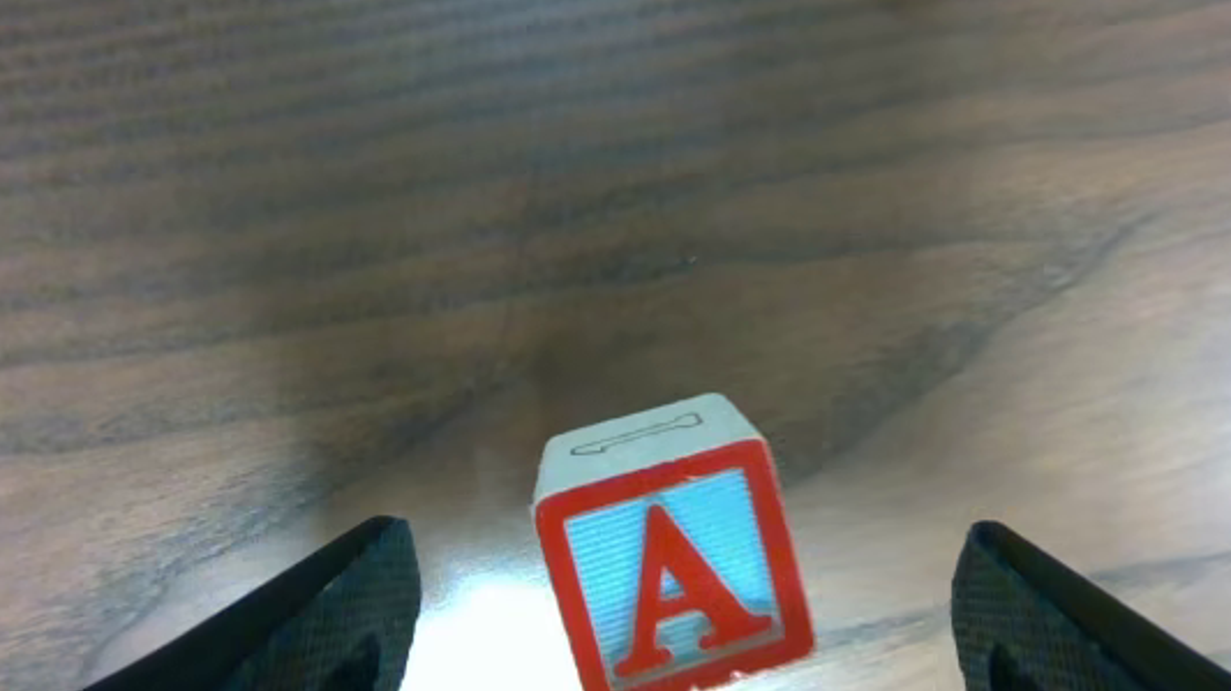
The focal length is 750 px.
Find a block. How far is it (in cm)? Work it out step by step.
Position in the image: (661, 525)
Endpoints: (552, 584), (783, 521)
Apparent size = √((783 − 552)² + (584 − 521)²) = 239 px
Actual size ≈ 2.8 cm
Depth = focal length × actual size / apparent size = 750 × 2.8 / 239 = 8.8 cm
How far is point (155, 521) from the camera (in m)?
0.11
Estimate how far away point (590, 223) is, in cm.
11.8
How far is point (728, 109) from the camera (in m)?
0.12
